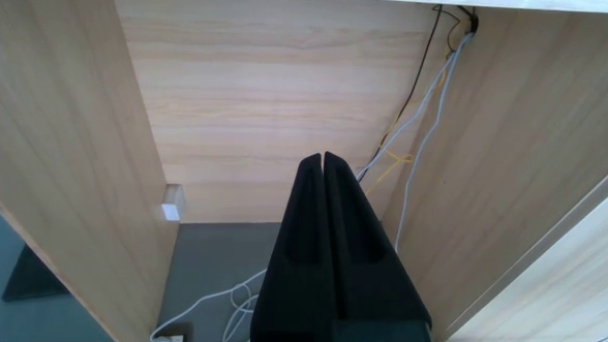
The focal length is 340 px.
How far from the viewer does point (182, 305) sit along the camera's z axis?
100.5 cm

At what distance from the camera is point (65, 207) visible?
0.529 m

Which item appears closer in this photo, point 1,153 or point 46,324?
point 1,153

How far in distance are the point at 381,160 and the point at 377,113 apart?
0.561 ft

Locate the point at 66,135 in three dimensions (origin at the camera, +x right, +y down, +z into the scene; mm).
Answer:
(-369, -54, 530)

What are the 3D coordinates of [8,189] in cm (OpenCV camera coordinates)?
(-36.3, 2.3, 41.8)

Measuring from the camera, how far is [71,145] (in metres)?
0.543

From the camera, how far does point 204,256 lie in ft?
3.618

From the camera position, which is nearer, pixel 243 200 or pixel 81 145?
pixel 81 145

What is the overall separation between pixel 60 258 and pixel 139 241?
11.92 inches

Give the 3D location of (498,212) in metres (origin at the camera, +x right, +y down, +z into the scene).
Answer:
(0.365, 0.078, 0.645)

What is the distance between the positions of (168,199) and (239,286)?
0.342m

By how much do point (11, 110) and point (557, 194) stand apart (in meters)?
0.762

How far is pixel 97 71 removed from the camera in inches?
24.43

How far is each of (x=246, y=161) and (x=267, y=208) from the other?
22.5 cm

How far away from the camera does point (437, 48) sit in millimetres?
787

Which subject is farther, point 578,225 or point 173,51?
point 173,51

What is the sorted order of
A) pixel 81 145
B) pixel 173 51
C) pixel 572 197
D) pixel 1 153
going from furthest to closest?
pixel 173 51
pixel 81 145
pixel 572 197
pixel 1 153

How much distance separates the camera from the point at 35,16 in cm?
46.3

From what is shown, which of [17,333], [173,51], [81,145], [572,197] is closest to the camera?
[572,197]

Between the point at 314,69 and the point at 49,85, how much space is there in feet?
1.728

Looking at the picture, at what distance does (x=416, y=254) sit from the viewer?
958 millimetres

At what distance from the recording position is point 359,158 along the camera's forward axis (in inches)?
40.97
